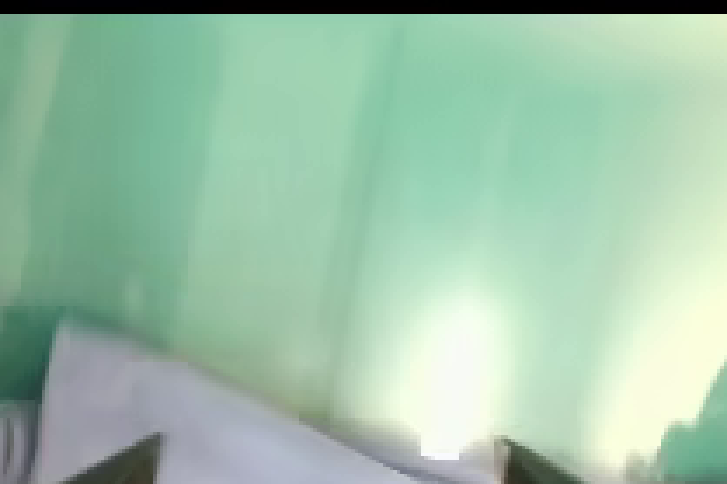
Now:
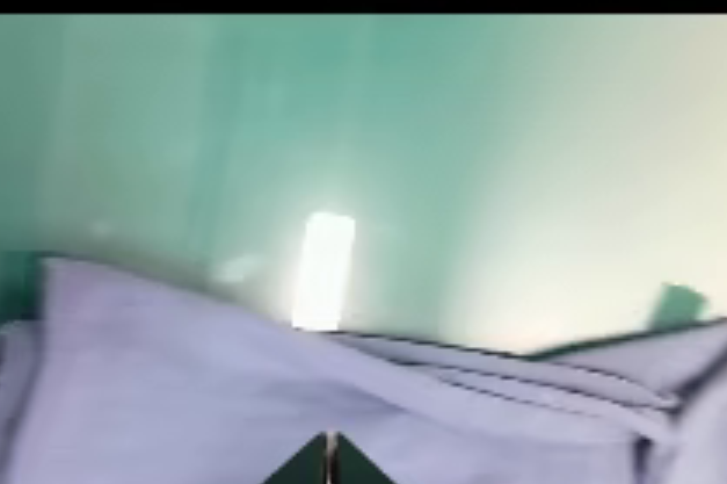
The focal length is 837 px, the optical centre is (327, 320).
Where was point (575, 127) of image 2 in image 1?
out of view
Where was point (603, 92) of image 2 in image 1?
out of view
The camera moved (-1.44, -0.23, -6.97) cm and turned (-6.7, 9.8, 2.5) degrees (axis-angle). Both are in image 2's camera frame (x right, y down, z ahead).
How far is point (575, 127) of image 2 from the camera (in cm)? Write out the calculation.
In image 1: out of view, so can't triangulate
Estimated depth ≈ 48.2 cm
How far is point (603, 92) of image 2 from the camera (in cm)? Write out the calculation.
In image 1: out of view, so can't triangulate
Estimated depth ≈ 49.2 cm
